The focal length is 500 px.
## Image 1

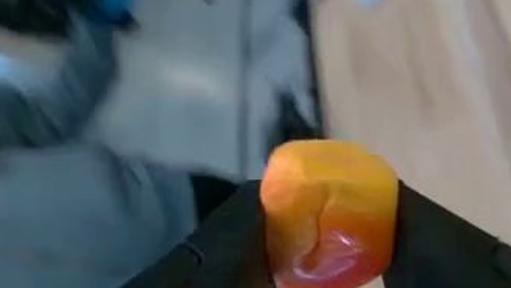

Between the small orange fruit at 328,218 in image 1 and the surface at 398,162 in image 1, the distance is 28.2 cm.
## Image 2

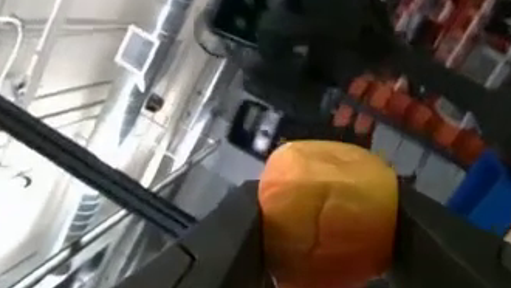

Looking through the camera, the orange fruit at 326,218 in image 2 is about 9.1 cm away.
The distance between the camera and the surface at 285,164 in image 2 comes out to 9.8 cm.
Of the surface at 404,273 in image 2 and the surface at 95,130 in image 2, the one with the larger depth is the surface at 95,130 in image 2.
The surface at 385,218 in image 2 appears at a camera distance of 9.1 cm.
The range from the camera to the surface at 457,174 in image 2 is 266.8 cm.
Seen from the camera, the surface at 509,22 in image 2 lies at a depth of 203.4 cm.
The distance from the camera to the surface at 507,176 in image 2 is 209.8 cm.
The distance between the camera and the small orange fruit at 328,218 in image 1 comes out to 9.0 cm.
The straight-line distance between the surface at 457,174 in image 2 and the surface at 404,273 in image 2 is 279.5 cm.
